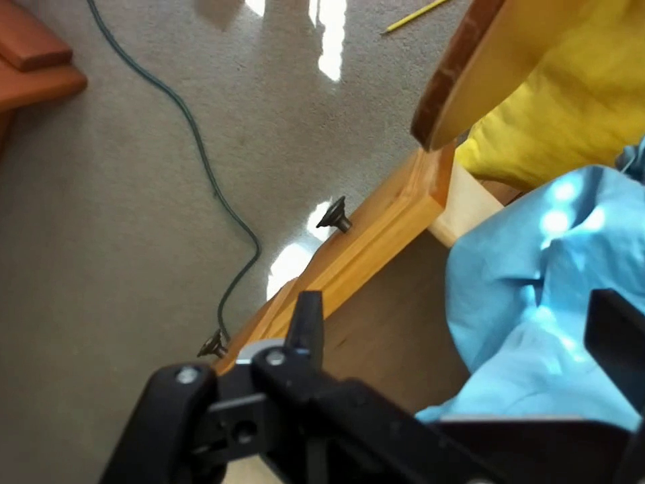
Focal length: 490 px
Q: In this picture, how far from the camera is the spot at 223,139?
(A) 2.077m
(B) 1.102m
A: B
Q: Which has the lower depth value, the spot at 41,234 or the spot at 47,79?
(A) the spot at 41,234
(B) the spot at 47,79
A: B
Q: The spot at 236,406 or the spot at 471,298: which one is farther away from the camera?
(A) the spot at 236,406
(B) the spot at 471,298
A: B
